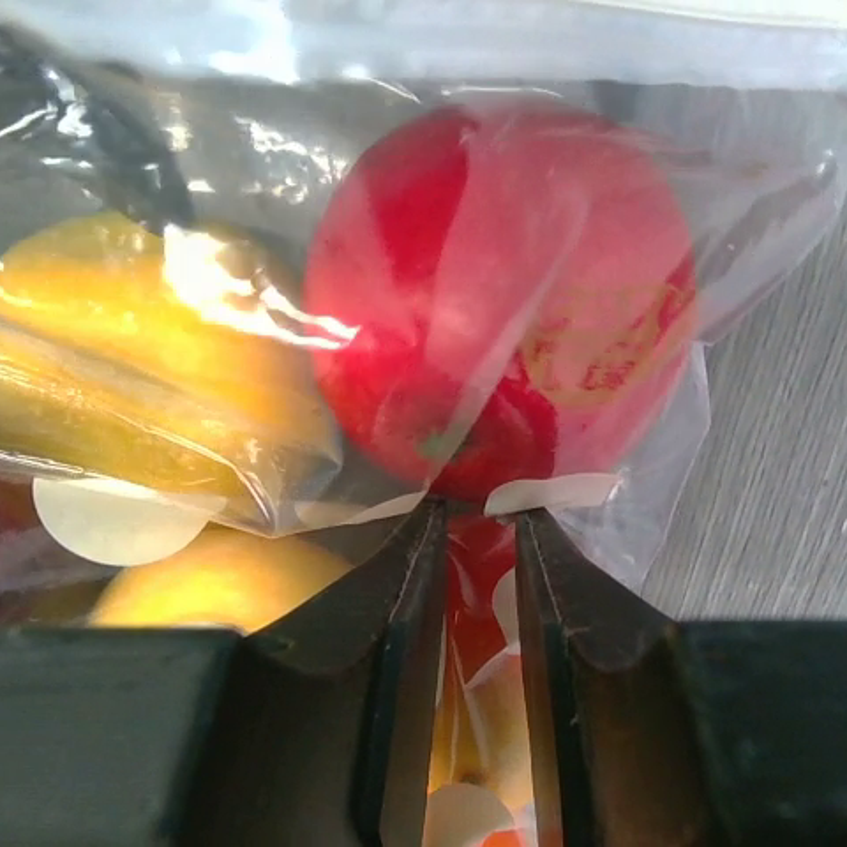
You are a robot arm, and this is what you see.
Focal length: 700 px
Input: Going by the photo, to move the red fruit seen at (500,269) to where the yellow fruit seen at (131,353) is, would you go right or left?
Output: left
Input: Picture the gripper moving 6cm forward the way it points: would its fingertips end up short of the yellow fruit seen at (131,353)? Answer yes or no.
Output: no
